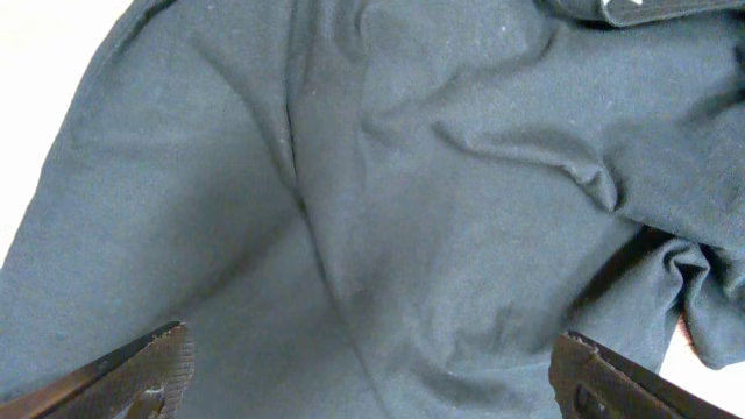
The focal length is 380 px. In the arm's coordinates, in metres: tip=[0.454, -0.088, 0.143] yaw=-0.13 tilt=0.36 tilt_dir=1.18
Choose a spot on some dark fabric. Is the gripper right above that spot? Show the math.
Dark fabric: at (394, 185)
Going straight down, the gripper lands at: (350, 238)
Error right in the picture ≈ 0.028 m
Error up in the picture ≈ 0.034 m
Picture right, in the arm's axes = (cos(yaw), sin(yaw)) = (cos(-0.13), sin(-0.13)) = (0.992, -0.130)
Picture up, in the arm's axes = (-sin(yaw), cos(yaw)) = (0.130, 0.992)
Move = error right × picture right + error up × picture up = 0.028 × (0.992, -0.130) + 0.034 × (0.130, 0.992) = (0.032, 0.030) m
Goal = tip + move = (0.454, -0.088) + (0.032, 0.030) = (0.486, -0.058) m
Length of the move = √(0.032² + 0.030²) = 0.044 m
Lined up (within 0.02 m)? 0.044 ≥ 0.02, so no
